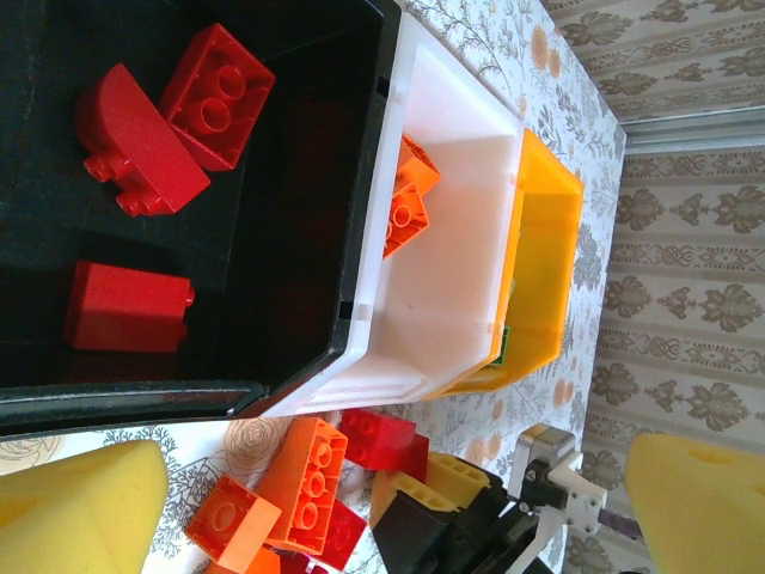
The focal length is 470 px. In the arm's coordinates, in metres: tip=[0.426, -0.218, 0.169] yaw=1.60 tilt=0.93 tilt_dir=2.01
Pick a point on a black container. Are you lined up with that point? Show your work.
Black container: at (299, 239)
Spot straight below the gripper: (141, 360)
Error right in the picture ≈ 0.058 m
Error up in the picture ≈ 0.042 m
Picture right, in the arm's axes = (cos(yaw), sin(yaw)) = (cos(1.60), sin(1.60)) = (-0.029, 1.000)
Picture up, in the arm's axes = (-sin(yaw), cos(yaw)) = (-1.000, -0.029)
Move = error right × picture right + error up × picture up = 0.058 × (-0.029, 1.000) + 0.042 × (-1.000, -0.029) = (-0.044, 0.057) m
Target = tip + move = (0.426, -0.218) + (-0.044, 0.057) = (0.382, -0.161) m
Distance to move = √((-0.044)² + 0.057²) = 0.072 m
Lined up (within 0.02 m)? 0.072 ≥ 0.02, so no
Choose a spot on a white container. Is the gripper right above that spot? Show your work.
White container: at (454, 274)
Spot straight below the gripper: (141, 360)
Error right in the picture ≈ 0.177 m
Error up in the picture ≈ 0.017 m
Picture right, in the arm's axes = (cos(yaw), sin(yaw)) = (cos(1.60), sin(1.60)) = (-0.029, 1.000)
Picture up, in the arm's axes = (-sin(yaw), cos(yaw)) = (-1.000, -0.029)
Move = error right × picture right + error up × picture up = 0.177 × (-0.029, 1.000) + 0.017 × (-1.000, -0.029) = (-0.022, 0.177) m
Target = tip + move = (0.426, -0.218) + (-0.022, 0.177) = (0.404, -0.041) m
Distance to move = √((-0.022)² + 0.177²) = 0.178 m
Lined up (within 0.02 m)? 0.178 ≥ 0.02, so no
